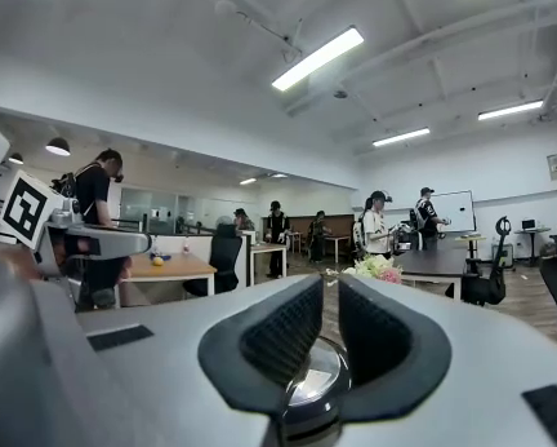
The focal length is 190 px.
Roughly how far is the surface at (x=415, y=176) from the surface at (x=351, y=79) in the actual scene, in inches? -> 121.6 in
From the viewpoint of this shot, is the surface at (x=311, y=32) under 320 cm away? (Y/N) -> Y
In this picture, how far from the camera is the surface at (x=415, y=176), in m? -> 4.035 m
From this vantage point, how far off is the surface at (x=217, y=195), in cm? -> 570.4 cm
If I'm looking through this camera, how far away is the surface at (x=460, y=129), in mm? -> 2770 mm
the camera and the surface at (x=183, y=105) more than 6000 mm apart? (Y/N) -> N
